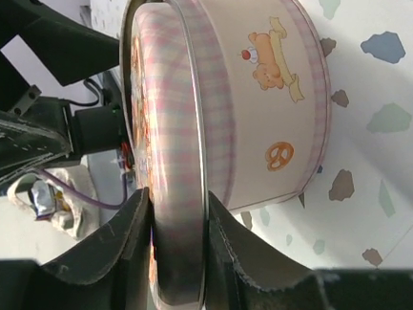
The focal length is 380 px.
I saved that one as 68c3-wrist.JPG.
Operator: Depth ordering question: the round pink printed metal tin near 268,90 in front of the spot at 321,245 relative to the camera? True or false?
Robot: true
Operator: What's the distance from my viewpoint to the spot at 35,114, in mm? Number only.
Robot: 440
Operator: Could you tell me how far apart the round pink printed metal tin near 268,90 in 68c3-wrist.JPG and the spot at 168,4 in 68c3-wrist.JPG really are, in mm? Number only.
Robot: 56
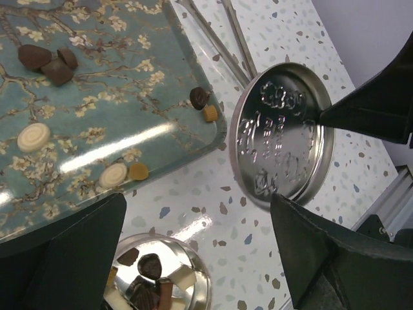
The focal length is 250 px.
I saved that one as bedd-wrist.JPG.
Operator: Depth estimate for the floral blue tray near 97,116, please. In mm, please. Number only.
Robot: 331
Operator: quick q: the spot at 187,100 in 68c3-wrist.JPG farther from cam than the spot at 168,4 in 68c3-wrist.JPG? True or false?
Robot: false
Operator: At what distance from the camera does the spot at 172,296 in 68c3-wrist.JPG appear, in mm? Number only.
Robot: 136
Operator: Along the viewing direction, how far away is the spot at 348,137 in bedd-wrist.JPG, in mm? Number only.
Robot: 565
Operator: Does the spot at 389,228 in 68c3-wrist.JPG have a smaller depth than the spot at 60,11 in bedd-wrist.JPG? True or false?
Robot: true
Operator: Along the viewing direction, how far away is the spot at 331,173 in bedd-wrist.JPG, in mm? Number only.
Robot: 518
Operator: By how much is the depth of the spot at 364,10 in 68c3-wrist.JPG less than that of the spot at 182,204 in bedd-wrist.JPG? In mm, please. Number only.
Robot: 214
